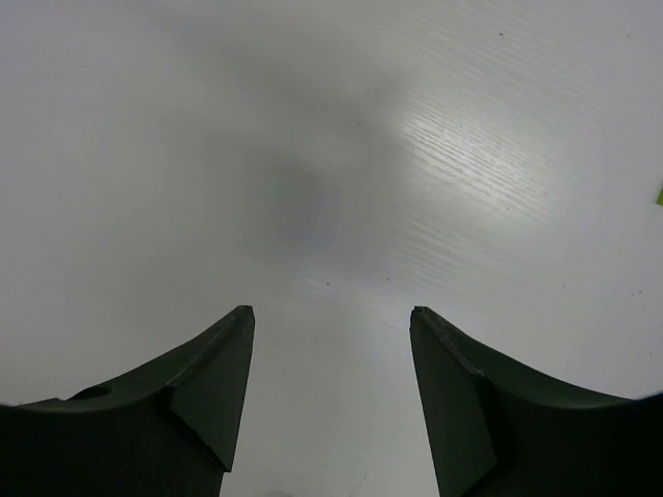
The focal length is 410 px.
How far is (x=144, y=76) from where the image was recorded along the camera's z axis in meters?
0.250

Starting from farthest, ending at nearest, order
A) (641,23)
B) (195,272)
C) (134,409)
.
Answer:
1. (195,272)
2. (641,23)
3. (134,409)

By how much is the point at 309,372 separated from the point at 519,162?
20.7 centimetres

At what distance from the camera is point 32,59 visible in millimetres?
252

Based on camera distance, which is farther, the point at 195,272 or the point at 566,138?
the point at 195,272

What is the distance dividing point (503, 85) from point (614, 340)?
7.51 inches

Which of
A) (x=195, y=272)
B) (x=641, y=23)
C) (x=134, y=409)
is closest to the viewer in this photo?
(x=134, y=409)

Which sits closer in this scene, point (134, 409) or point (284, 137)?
point (134, 409)

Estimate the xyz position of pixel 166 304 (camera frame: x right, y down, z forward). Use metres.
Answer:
(-0.128, 0.038, 0.301)

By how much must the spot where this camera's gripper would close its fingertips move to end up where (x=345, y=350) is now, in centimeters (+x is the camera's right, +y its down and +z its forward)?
(0.7, 5.0, 15.2)

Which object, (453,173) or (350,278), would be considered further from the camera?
(350,278)

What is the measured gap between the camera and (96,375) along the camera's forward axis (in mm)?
327

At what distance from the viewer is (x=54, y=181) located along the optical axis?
27.7 centimetres

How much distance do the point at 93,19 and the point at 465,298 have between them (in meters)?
0.293

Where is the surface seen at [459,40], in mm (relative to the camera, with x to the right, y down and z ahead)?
(69, -122, 231)

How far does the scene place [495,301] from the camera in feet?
0.916

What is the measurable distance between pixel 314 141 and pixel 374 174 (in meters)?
0.043

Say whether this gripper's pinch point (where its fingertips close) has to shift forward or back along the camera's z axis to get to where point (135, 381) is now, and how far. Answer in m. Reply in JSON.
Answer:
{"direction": "back", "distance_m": 0.069}

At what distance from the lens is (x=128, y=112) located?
0.258 metres

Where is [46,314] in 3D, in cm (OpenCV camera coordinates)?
(-22.7, 4.7, 31.2)

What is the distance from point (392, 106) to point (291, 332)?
170mm

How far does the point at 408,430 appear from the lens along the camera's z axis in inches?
12.57

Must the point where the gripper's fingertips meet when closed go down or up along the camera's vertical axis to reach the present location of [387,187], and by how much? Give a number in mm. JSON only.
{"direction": "up", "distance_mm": 64}

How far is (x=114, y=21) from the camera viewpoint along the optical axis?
24.1cm

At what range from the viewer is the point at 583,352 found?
28.6 centimetres

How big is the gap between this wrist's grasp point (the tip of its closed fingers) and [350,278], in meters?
0.134

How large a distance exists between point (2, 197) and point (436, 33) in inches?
12.17
